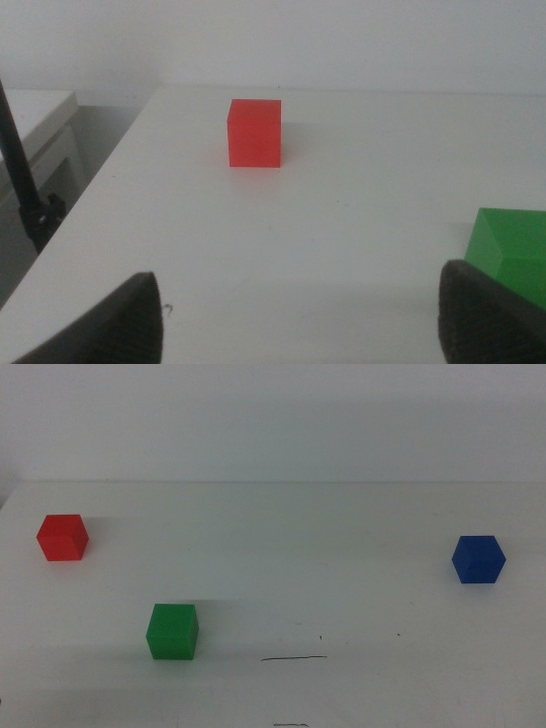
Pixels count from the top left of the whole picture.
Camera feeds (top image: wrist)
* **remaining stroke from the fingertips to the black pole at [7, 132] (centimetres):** 30.7
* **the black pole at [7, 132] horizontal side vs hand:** left
